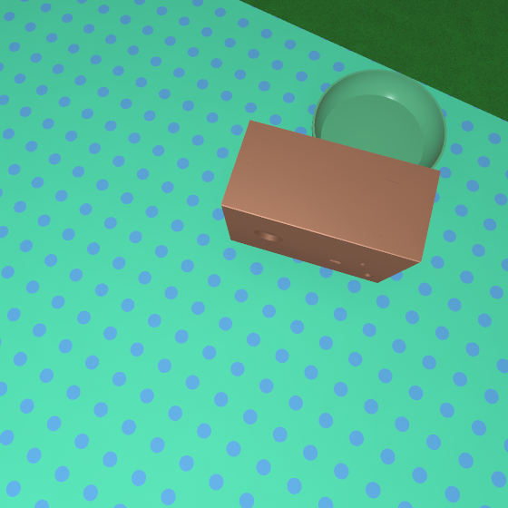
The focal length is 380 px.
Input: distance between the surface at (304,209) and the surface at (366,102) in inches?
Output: About 6.3 inches
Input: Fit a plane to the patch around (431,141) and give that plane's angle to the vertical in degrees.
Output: About 32°
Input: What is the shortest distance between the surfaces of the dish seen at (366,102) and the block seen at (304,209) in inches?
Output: About 0.2 inches
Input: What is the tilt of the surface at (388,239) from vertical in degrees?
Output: About 90°
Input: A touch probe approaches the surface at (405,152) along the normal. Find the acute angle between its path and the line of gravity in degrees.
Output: About 0°
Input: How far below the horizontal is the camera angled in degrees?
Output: About 77°
